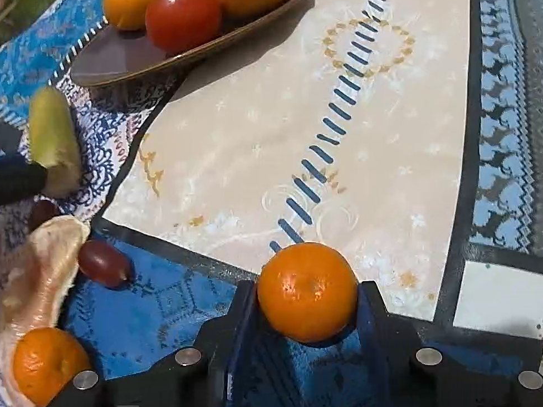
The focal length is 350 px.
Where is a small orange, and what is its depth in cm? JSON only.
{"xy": [307, 292], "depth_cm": 10.5}
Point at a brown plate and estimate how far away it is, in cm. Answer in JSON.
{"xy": [136, 60], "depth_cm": 22.0}
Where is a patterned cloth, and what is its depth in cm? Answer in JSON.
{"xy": [342, 130], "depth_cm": 15.8}
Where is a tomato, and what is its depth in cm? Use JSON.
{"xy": [184, 16], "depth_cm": 16.6}
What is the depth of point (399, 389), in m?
0.068
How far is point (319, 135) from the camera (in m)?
0.159
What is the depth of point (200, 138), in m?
0.169
